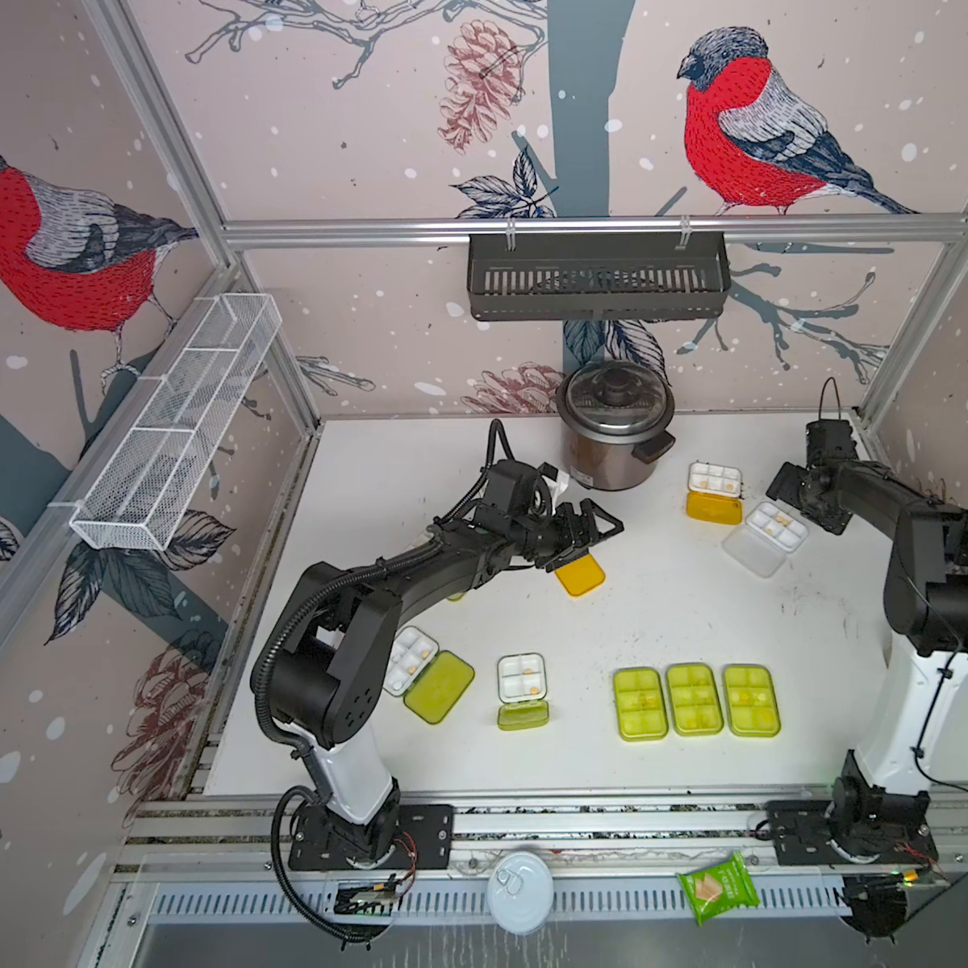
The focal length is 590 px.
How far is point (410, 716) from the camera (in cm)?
84.7
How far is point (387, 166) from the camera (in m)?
0.905
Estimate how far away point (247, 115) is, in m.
0.829
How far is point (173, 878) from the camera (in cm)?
73.1
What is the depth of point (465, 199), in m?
0.940
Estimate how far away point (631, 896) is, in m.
0.712
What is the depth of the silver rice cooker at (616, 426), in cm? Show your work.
Physical size ≈ 24.9 cm
Opposite edges: (616, 360), (616, 491)
Size in the image = 491 − 360 = 131 px
Depth = focal length × physical size ÷ size in the image = 590 × 24.9 ÷ 131 = 112.1 cm
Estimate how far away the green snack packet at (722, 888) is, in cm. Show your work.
Physical size ≈ 8.6 cm
Opposite edges: (689, 900), (754, 875)
Size in the image = √((754 − 689)² + (900 − 875)²) = 70 px
Depth = focal length × physical size ÷ size in the image = 590 × 8.6 ÷ 70 = 72.5 cm
